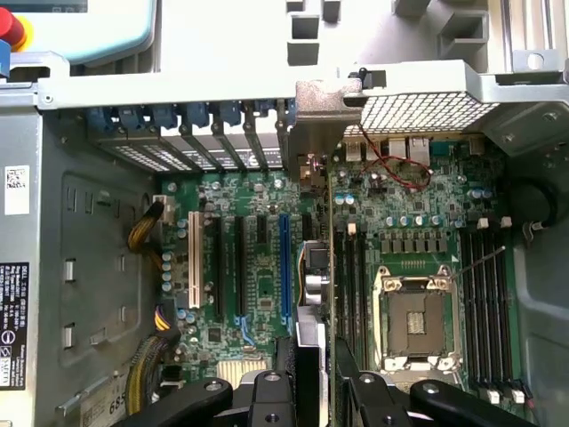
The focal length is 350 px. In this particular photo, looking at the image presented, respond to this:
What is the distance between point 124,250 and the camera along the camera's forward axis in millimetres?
275

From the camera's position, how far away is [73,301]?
0.209 m

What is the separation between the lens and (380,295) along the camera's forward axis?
0.316 metres

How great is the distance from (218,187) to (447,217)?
21.5 cm

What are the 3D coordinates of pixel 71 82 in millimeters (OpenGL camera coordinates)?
(-112, 71, -182)

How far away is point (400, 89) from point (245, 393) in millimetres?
156

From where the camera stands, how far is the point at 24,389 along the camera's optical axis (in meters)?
0.177

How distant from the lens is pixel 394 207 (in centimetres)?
32.3

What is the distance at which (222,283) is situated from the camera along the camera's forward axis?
0.322m

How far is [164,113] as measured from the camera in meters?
0.209

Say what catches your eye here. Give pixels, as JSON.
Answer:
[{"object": "gpu", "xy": [311, 286]}]

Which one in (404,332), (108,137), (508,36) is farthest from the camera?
(508,36)

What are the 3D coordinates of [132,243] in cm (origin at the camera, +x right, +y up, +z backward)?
(-11.4, -1.9, -26.3)

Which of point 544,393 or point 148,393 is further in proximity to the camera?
point 544,393

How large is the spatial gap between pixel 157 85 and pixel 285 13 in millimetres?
233

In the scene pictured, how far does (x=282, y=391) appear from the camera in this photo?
0.090 metres

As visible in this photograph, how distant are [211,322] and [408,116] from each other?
241 mm

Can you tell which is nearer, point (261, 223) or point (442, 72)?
point (442, 72)
